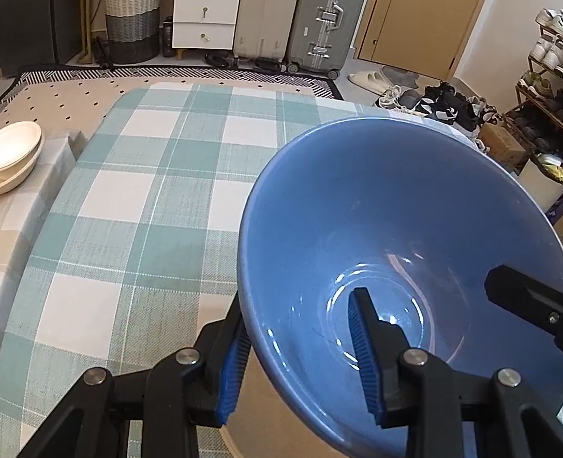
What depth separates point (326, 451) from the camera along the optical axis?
0.24 m

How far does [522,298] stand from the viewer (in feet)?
0.41

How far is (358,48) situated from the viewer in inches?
101.03

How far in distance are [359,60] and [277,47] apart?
107.5cm

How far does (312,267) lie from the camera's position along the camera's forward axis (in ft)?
0.54

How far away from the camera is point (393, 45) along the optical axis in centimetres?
253.7

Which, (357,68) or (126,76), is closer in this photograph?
(126,76)

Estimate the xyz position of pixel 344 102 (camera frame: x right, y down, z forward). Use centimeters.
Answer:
(14.8, -30.1, 70.8)

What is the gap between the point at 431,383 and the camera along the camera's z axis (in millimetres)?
63

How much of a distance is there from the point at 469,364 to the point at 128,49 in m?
2.45

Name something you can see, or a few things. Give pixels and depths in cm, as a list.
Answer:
- blue bowl (394, 225): 18.7 cm
- checked tablecloth (146, 200): 41.6 cm
- beige bowl (312, 448): 24.4 cm

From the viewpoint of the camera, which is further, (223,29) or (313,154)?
(223,29)

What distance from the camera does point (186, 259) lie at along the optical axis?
369 millimetres

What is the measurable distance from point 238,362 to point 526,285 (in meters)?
0.14

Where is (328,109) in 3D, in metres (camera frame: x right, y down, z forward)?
(0.104, -0.266, 0.670)

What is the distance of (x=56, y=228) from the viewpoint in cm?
35.7

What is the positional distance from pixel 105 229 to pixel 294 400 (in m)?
0.38

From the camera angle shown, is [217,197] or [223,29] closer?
[217,197]
